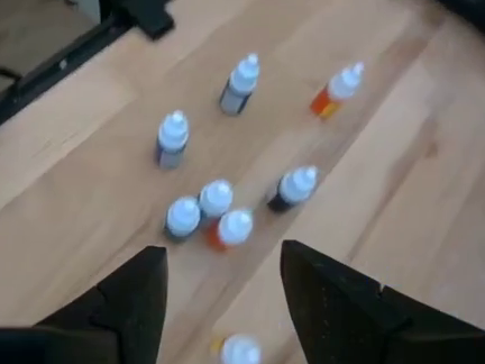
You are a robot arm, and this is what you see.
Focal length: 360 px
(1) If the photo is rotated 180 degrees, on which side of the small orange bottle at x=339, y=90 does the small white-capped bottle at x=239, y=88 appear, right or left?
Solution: right
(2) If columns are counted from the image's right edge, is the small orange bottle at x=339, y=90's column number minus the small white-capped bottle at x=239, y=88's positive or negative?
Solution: negative
